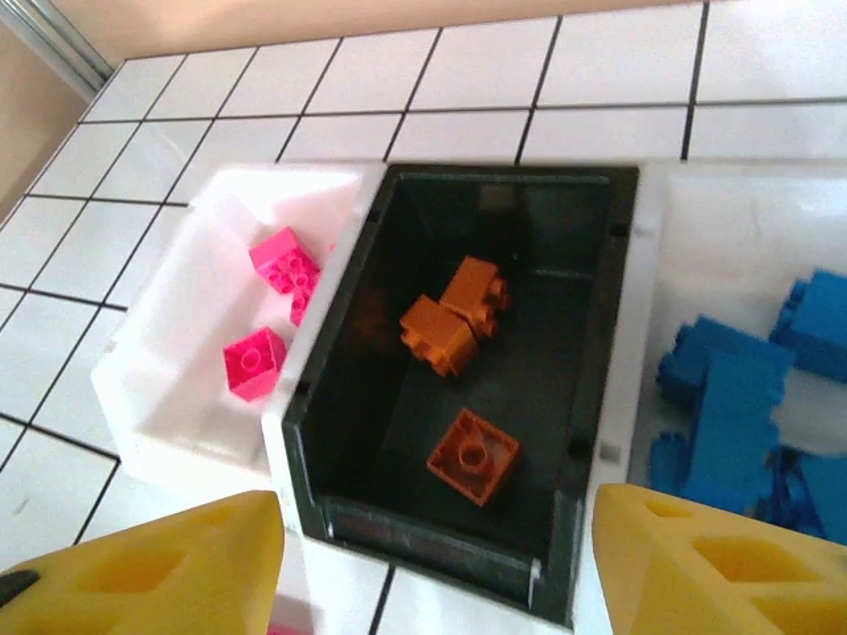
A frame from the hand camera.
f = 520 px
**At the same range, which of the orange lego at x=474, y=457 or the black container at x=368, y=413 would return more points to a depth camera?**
the black container

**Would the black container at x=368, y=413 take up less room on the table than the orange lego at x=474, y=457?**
no

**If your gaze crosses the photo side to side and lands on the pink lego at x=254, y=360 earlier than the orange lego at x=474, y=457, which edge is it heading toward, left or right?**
right

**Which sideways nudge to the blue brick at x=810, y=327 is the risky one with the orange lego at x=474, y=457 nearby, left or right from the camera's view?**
left

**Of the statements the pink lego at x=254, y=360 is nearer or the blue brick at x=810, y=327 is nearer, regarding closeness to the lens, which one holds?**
the blue brick is nearer

